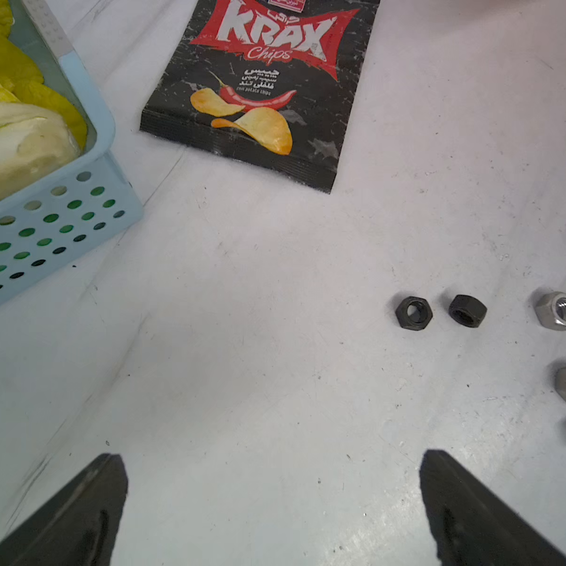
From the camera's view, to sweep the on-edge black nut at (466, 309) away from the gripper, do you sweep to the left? no
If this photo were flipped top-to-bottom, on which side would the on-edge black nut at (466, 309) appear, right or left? right
